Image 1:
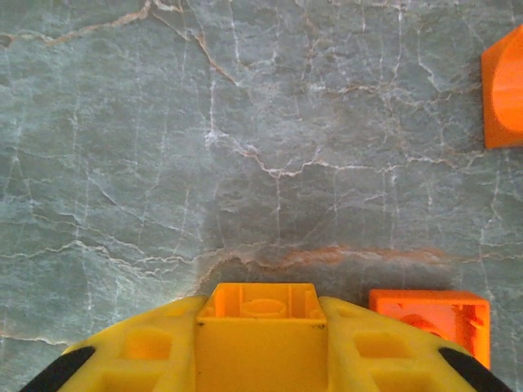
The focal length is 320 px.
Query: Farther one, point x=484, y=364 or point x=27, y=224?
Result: In this photo, of point x=484, y=364 and point x=27, y=224, the more distant one is point x=27, y=224.
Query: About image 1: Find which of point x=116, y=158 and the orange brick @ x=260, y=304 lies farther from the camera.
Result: Comparing the orange brick @ x=260, y=304 and point x=116, y=158, the more distant object is point x=116, y=158.
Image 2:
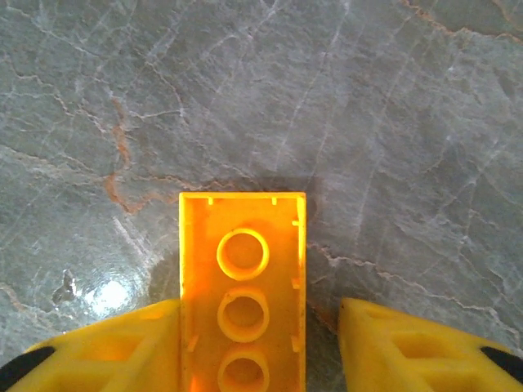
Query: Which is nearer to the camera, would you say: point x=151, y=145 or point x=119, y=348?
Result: Out of point x=151, y=145 and point x=119, y=348, closest to the camera is point x=119, y=348.
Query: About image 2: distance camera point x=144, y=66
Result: Point x=144, y=66 lies at roughly 9.4 centimetres from the camera.
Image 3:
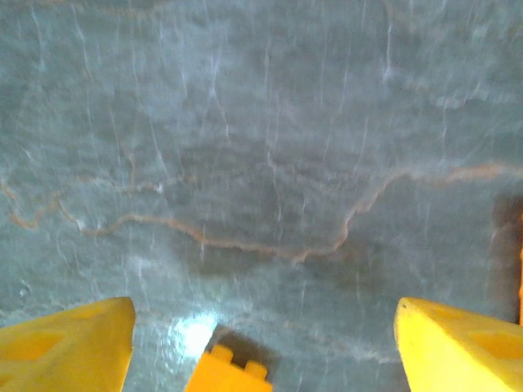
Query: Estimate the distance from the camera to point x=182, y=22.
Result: Point x=182, y=22 appears at a camera distance of 13.7 centimetres.
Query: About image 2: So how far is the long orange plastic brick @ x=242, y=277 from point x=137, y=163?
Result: The real-world distance between the long orange plastic brick @ x=242, y=277 and point x=137, y=163 is approximately 4.6 centimetres.
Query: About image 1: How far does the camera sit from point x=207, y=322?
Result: In camera coordinates, point x=207, y=322 has a depth of 7.6 centimetres.
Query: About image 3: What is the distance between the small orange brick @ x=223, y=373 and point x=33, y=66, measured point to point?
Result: The 3D distance between the small orange brick @ x=223, y=373 and point x=33, y=66 comes to 15.6 centimetres.
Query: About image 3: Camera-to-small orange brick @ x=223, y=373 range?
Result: The distance from the camera to the small orange brick @ x=223, y=373 is 12.7 centimetres.
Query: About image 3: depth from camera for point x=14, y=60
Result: Point x=14, y=60 sits 14.2 centimetres from the camera.
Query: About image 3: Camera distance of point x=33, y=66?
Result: The picture puts point x=33, y=66 at a depth of 14.2 centimetres.
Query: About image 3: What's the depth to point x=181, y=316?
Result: The picture puts point x=181, y=316 at a depth of 14.1 centimetres.
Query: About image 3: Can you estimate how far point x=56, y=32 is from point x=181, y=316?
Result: Straight-line distance, point x=181, y=316 to point x=56, y=32: 13.8 centimetres.
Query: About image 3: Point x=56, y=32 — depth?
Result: From where the picture was taken, point x=56, y=32 is about 14.0 centimetres away.
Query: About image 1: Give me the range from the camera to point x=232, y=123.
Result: As far as I can tell, point x=232, y=123 is 11.1 centimetres from the camera.
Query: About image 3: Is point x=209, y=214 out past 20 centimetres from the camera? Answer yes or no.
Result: no
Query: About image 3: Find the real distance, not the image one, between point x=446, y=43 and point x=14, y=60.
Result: The distance from point x=446, y=43 to point x=14, y=60 is 18.7 centimetres.
